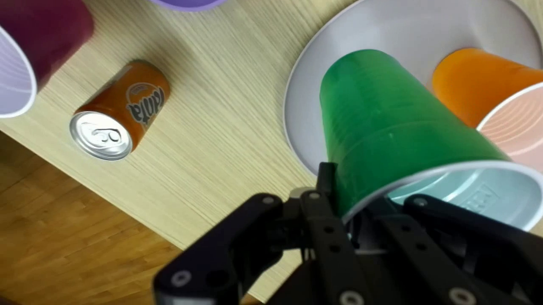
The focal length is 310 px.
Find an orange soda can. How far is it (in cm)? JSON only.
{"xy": [112, 120], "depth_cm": 26.0}
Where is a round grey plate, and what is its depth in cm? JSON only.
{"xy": [417, 30], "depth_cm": 29.6}
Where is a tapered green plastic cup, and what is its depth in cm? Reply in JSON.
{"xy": [406, 151], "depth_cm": 12.1}
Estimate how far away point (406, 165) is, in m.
0.12
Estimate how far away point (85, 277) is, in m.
2.06
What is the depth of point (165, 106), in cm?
36.9
